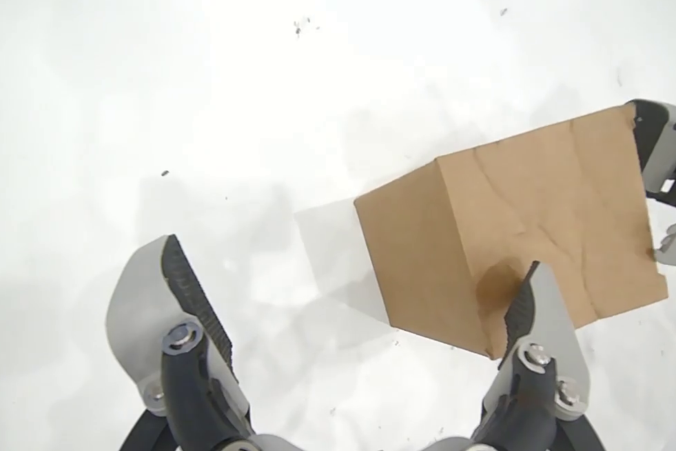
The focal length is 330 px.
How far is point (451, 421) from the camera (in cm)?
21.4
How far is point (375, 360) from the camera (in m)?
0.195
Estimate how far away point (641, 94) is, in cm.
33.3
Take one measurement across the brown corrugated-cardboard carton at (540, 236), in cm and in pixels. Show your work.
Physical span ≈ 12.9 cm
Endpoints: (378, 283), (645, 206)
Apparent span = sqrt((645 - 378)^2 + (283 - 206)^2) = 278 px
